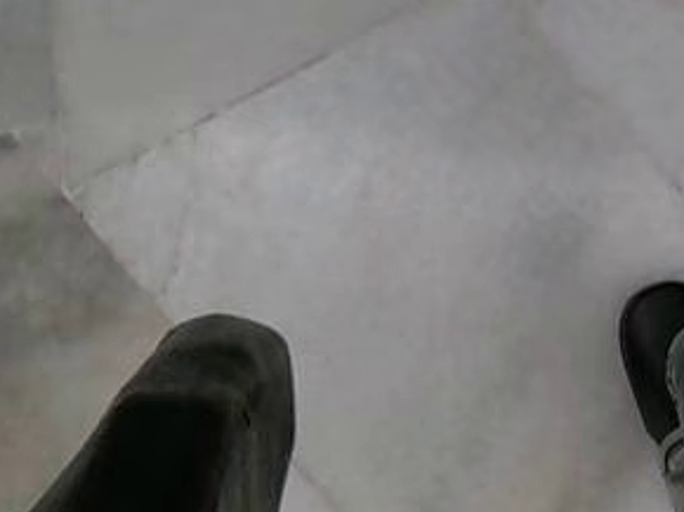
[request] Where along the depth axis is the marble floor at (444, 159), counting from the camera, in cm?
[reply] 65 centimeters
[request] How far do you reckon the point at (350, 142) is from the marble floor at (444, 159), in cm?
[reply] 7 centimeters
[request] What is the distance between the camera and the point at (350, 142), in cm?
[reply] 66 centimeters
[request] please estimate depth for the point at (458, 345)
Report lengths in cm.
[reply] 65 centimeters
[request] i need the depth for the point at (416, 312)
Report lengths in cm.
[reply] 66 centimeters
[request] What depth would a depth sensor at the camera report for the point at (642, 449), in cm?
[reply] 63 centimeters
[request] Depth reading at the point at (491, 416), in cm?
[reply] 65 centimeters
